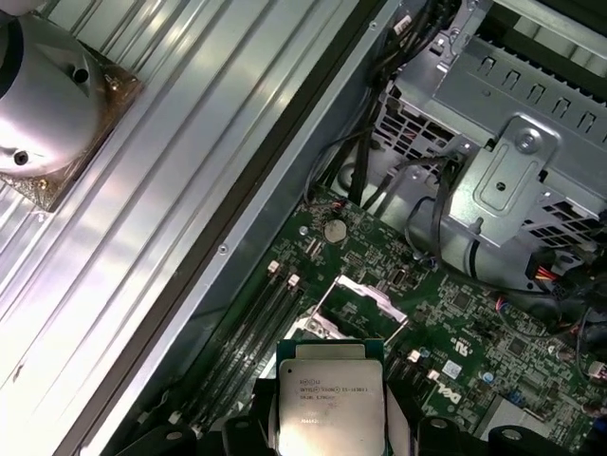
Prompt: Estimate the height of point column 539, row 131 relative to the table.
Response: around 11.2 cm

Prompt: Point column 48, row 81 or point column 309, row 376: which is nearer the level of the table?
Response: point column 48, row 81

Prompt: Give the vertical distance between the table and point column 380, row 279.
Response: around 3.1 cm

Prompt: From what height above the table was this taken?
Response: around 35.8 cm

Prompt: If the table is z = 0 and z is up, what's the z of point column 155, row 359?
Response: around 17.7 cm

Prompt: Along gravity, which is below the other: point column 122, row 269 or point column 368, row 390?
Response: point column 122, row 269

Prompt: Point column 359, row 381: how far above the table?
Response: around 20.2 cm

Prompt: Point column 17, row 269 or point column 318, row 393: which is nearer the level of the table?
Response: point column 17, row 269

